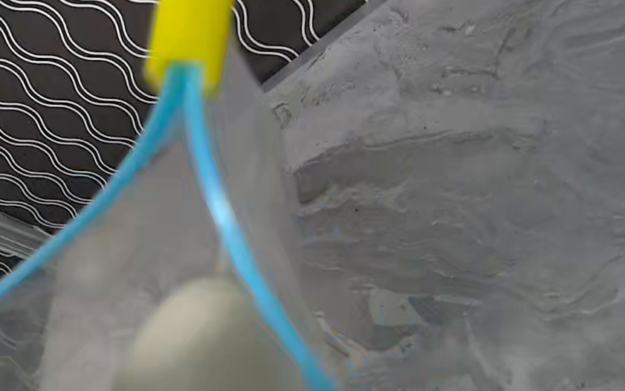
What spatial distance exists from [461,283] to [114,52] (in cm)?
36.2

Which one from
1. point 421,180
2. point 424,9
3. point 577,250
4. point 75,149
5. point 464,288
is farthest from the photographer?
point 75,149

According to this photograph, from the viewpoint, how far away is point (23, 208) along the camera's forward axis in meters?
0.62

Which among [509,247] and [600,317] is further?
[509,247]

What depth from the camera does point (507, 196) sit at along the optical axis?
301mm

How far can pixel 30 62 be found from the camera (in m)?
0.46

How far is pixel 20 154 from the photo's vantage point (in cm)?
54.6

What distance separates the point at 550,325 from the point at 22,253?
0.65 metres

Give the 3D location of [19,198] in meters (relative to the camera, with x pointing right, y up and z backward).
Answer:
(-0.399, -0.002, -0.605)

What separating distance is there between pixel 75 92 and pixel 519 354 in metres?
0.44

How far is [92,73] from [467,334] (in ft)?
1.31

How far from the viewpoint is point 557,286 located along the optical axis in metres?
0.27

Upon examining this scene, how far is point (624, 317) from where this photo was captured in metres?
0.25

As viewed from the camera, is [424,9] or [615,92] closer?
[615,92]

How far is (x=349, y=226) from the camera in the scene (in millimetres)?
354

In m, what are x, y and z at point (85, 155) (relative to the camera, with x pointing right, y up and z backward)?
(-0.278, 0.047, -0.566)

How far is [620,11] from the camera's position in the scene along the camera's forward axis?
0.31 meters

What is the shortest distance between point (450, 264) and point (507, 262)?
0.090ft

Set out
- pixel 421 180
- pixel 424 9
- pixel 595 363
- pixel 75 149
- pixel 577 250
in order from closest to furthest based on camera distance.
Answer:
pixel 595 363
pixel 577 250
pixel 421 180
pixel 424 9
pixel 75 149

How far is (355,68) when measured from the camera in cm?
40.9

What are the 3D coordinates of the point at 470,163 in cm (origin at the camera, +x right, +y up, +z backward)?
(8.1, 1.6, -32.2)

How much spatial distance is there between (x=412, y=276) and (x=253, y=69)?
272 mm
